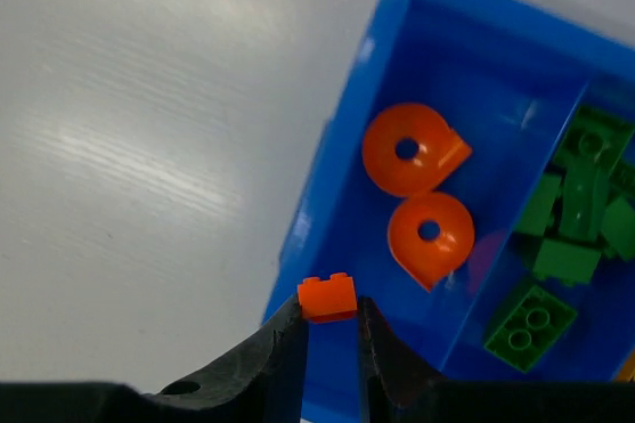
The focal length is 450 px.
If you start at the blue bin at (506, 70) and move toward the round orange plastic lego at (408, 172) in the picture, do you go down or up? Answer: down
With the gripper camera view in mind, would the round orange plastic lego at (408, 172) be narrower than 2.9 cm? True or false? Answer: false
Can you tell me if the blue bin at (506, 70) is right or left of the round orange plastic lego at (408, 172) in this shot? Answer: right
